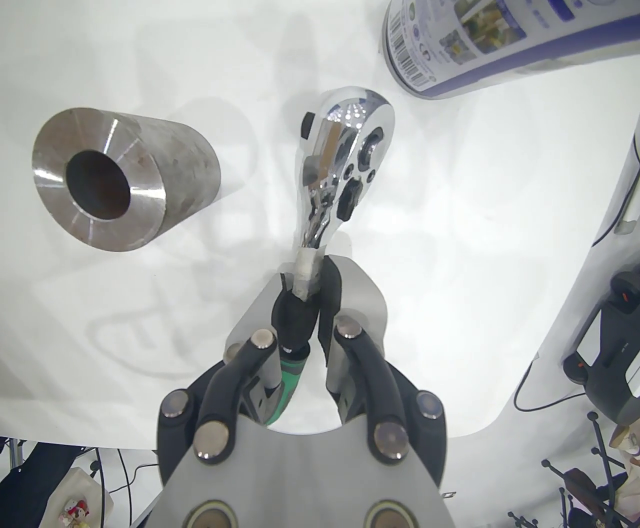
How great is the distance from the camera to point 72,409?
0.19 metres

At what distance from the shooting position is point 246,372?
0.250 ft

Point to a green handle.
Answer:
(289, 382)

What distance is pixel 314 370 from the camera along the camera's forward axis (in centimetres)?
16.8

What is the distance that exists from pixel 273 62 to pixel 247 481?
171mm

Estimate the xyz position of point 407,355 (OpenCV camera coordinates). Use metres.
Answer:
(0.070, 0.065, 0.181)

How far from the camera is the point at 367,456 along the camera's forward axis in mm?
60

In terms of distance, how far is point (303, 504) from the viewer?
0.05 m

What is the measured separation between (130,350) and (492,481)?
7.177ft

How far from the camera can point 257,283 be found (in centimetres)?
16.1

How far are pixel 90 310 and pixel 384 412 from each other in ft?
0.66

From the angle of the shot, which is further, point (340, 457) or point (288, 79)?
point (288, 79)

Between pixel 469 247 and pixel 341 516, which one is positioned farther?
pixel 469 247

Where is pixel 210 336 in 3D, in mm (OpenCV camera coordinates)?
(-73, 48, 171)

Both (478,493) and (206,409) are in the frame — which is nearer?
(206,409)

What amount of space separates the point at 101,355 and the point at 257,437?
0.604 feet

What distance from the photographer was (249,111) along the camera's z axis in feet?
0.42

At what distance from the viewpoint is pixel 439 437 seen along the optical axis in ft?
0.22
